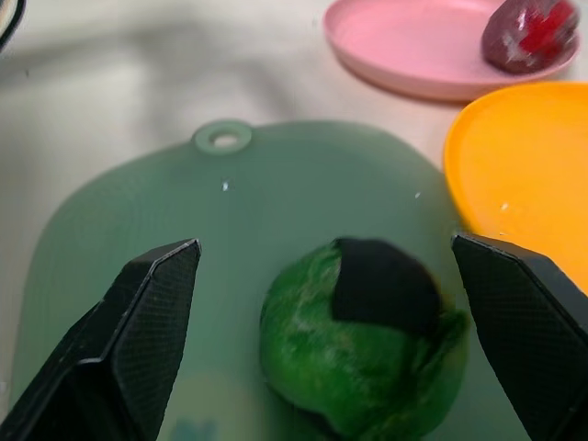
Identify whichever of the point at (x=370, y=408) and the point at (x=356, y=118) lies farther from the camera.
Answer: the point at (x=356, y=118)
depth from camera for the point at (x=428, y=331)
Answer: 9.7 centimeters
Find which of the point at (x=180, y=78) and the point at (x=447, y=140) lies farther from the camera.
Answer: the point at (x=180, y=78)
Let me know the depth of the point at (x=411, y=123).
Answer: 23.0 centimeters
How far from the point at (x=328, y=114) is the point at (x=370, y=408)?
Answer: 18.8 centimeters
Give me the depth of the point at (x=328, y=114).
Answer: 23.8 centimeters
What's the straight distance from the point at (x=411, y=123) over to the point at (x=180, y=78)?
Answer: 17.1 centimeters
What distance separates the point at (x=356, y=118) from the point at (x=428, y=331)?
Answer: 16.8 centimeters
